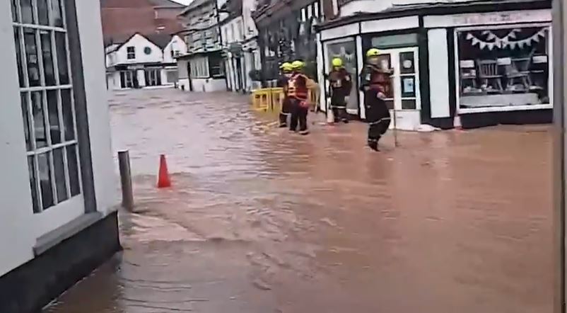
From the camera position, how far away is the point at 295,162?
15078mm

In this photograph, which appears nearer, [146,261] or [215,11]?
[146,261]

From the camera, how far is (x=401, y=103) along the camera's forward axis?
2020 cm

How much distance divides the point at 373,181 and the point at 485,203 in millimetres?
2454

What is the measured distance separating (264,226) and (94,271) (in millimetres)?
2390

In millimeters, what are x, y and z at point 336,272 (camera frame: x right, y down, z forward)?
(473, 1038, 7188)

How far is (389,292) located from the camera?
21.3 ft

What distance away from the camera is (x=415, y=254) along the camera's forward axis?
25.0ft

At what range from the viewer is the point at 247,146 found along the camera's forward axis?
1852 cm

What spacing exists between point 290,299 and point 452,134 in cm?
1282

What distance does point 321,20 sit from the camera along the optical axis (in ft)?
90.8

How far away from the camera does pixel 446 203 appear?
10.0 m

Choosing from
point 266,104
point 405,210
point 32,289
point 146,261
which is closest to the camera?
point 32,289

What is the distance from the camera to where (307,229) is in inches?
356

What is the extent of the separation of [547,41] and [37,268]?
1586 centimetres

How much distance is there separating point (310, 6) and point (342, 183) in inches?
767

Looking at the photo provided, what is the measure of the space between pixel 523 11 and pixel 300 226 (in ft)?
40.4

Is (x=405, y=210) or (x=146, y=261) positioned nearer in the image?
(x=146, y=261)

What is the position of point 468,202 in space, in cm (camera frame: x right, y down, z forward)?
(231, 58, 1001)

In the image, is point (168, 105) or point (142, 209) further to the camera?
point (168, 105)

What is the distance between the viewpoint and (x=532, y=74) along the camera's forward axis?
19.6 m

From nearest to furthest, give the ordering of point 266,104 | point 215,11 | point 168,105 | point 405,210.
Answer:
point 405,210 < point 266,104 < point 168,105 < point 215,11

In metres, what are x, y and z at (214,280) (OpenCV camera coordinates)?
(-0.62, 1.10, 7.16)
